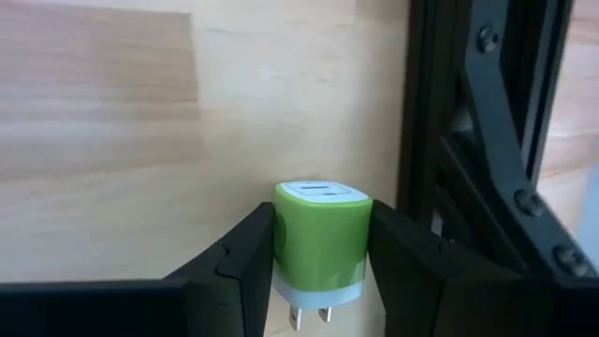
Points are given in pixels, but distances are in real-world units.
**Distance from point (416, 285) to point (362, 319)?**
Around 9.5 centimetres.

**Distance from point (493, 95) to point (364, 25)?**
Around 5.2 centimetres.

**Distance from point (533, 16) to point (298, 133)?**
Around 11.1 centimetres.

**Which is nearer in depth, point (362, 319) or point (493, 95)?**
Point (493, 95).

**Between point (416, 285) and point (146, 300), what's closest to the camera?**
Point (146, 300).

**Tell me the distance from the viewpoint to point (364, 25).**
Around 11.4 centimetres.

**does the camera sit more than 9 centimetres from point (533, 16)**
Yes.

